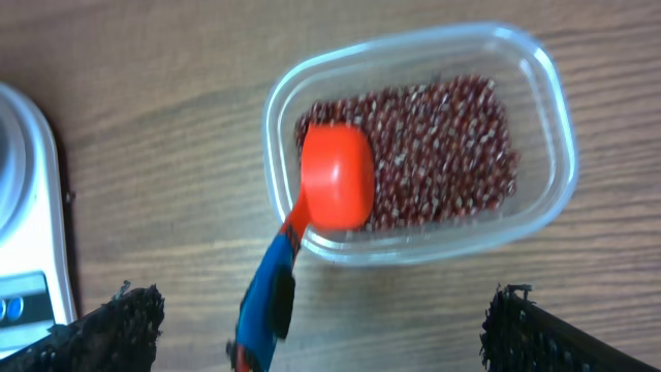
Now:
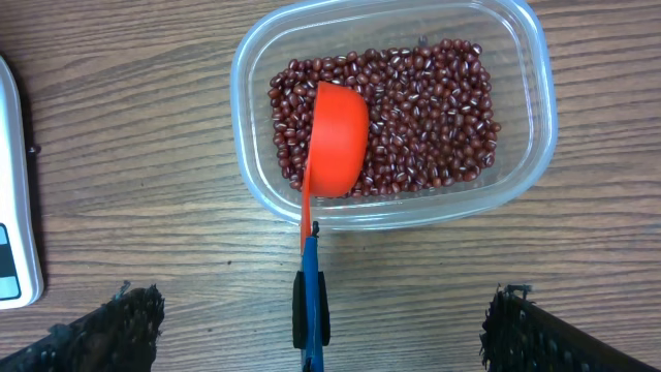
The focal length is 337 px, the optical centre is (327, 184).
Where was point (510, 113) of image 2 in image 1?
[527, 139]
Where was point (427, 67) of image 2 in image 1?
[443, 102]
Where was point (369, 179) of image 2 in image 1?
[395, 211]
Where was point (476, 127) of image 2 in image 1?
[496, 157]
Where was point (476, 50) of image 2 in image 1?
[490, 83]
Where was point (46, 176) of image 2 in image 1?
[82, 221]
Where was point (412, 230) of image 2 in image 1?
[438, 259]
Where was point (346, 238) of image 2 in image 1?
[374, 271]
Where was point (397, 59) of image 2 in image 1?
[414, 96]
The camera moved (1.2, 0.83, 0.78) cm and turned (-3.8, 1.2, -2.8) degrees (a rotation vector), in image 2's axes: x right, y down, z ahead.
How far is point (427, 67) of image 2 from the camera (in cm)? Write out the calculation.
In image 1: (443, 102)
Lens distortion: small
Corrected for the turn = (443, 102) rotated by (3.8, -1.2, 2.8) degrees = (442, 84)
Parallax in y = 84 - 67 = 17 px
Pixels from centre = 84 - 184 = -100 px
Depth = (focal length * move down - pixels from centre * move ahead) / parallax = (337 * 0.83 - (-100) * 0.78) / 17 = (279.71 - (-78)) / 17 = 357.71 / 17 = 21.0 cm
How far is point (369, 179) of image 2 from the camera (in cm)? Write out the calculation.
In image 1: (395, 211)
Lens distortion: small
Corrected for the turn = (395, 211) rotated by (3.8, -1.2, 2.8) degrees = (387, 192)
Parallax in x = 387 - 369 = 18 px
Pixels from centre = 387 - 327 = 60 px
Depth = (focal length * move right - pixels from centre * move ahead) / parallax = (337 * 1.2 - 60 * 0.78) / 18 = (404.4 - 46.8) / 18 = 357.6 / 18 = 19.9 cm
